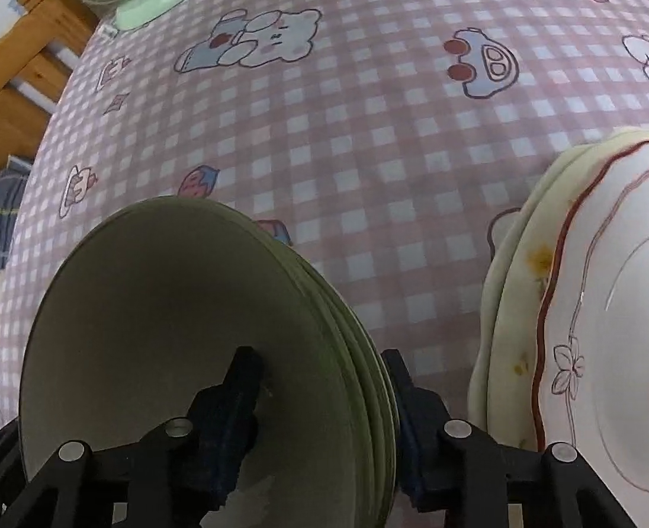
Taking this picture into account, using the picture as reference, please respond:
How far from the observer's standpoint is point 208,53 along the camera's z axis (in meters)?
0.27

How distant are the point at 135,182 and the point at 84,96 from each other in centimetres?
20.7

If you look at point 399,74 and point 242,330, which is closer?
point 242,330

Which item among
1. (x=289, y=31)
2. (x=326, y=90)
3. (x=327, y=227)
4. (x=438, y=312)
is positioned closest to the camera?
(x=438, y=312)

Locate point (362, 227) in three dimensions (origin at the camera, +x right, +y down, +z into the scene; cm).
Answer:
(1.9, -1.8, 18.0)

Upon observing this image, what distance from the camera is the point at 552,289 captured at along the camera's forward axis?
0.321 ft

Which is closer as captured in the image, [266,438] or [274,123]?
[266,438]

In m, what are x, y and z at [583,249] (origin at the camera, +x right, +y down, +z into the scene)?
(0.085, -0.005, 0.098)

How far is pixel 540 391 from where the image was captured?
3.56 inches

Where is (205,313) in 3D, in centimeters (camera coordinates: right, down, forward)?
(-4.0, 1.6, 11.7)

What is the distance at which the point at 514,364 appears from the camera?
0.342 ft

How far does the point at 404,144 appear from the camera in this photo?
187 mm

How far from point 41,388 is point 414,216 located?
18.1cm

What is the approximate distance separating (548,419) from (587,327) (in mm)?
35

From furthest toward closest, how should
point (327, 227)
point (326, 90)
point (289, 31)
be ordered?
point (289, 31) → point (326, 90) → point (327, 227)

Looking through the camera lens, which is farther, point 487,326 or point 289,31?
point 289,31

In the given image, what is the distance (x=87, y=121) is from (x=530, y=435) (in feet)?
1.39

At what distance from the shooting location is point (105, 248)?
0.10m

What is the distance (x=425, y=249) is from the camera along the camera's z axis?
168mm

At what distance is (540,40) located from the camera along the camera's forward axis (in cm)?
18.3

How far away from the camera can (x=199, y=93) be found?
0.25m

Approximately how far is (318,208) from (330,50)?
125 millimetres

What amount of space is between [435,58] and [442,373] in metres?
0.19
